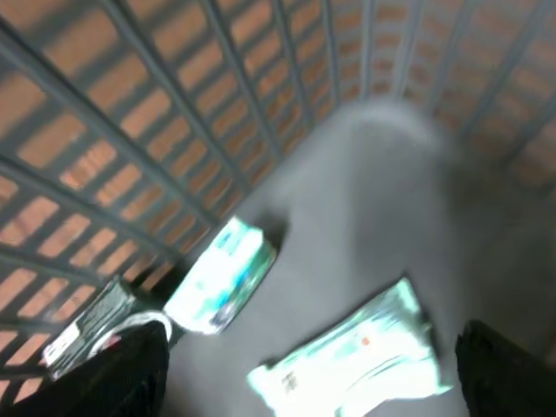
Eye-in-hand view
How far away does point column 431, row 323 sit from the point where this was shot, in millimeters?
Approximately 260 mm.
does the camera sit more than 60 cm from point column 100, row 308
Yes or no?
No
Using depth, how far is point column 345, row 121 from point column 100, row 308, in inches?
Straight line: 9.1 in.
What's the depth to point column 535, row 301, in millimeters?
Depth: 251 mm.
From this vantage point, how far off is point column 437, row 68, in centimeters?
The camera is 26.3 cm from point column 437, row 68.
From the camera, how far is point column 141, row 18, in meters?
Around 0.157 m.
